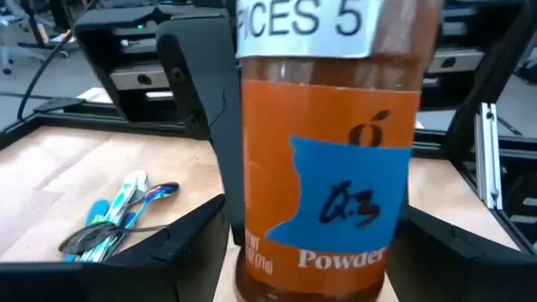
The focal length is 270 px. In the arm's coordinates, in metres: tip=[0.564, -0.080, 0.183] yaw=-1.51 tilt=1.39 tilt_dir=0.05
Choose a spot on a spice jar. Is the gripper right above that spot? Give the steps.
Spice jar: pixel (326, 168)
Going straight down, the gripper lands: below the picture
Error right in the picture ≈ 0.000 m
Error up in the picture ≈ -0.037 m (measured in the arm's xy plane; from this camera angle, the point appears above the landing spot)
Picture right, in the arm's axes = (cos(yaw), sin(yaw)) = (cos(-1.51), sin(-1.51)) = (0.061, -0.998)
Picture up, in the arm's axes = (-sin(yaw), cos(yaw)) = (0.998, 0.061)
Move = error right * picture right + error up * picture up = 0.000 * (0.061, -0.998) + (-0.037) * (0.998, 0.061) = (-0.037, -0.002) m
New position = tip + move = (0.564, -0.080) + (-0.037, -0.002) = (0.527, -0.082) m
Distance to move = sqrt((-0.037)^2 + (-0.002)^2) = 0.037 m
Lined up (within 0.02 m)? 0.037 >= 0.02, so no
